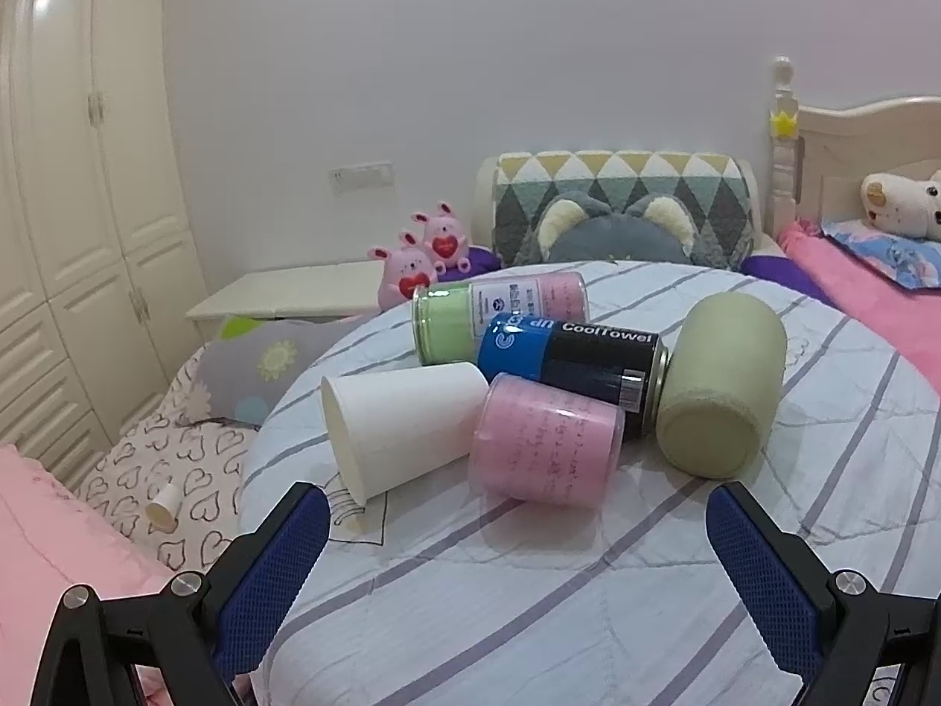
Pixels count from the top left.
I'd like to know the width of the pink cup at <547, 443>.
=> Around 2.7 inches
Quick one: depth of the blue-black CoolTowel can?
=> Around 9.9 inches
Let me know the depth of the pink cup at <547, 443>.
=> Around 8.3 inches
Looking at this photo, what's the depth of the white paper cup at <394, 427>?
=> Around 8.6 inches
